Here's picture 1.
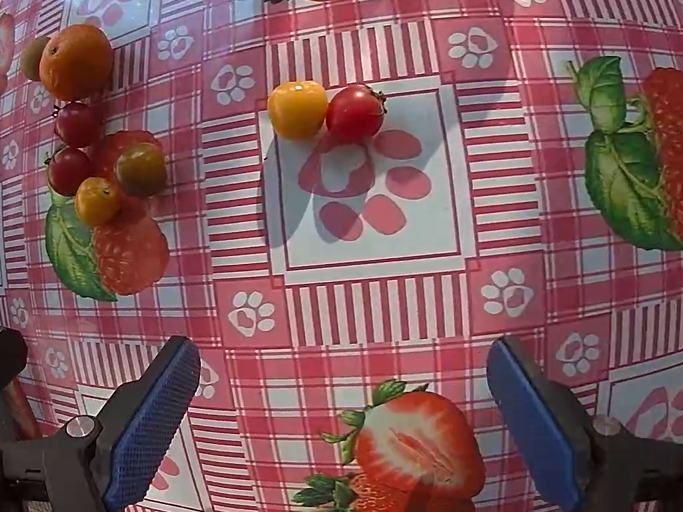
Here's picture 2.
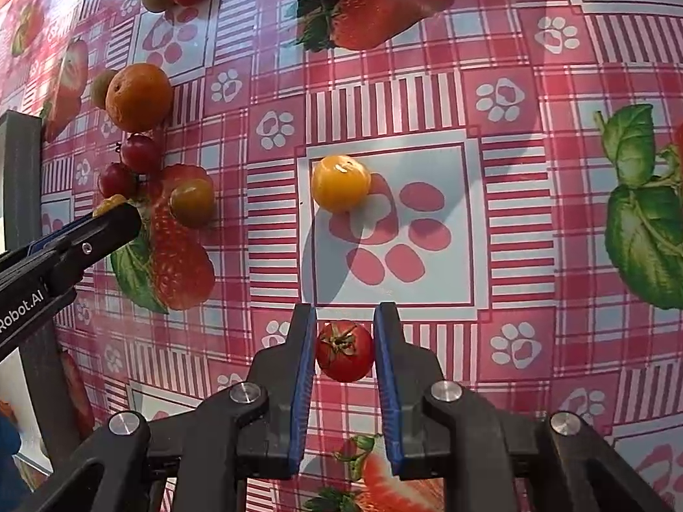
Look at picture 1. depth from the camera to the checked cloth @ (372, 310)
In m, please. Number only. 0.151
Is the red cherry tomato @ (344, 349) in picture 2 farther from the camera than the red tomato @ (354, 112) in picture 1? Nope.
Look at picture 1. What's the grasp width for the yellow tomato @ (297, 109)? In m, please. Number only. 0.022
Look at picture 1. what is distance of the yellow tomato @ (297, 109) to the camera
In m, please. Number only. 0.138
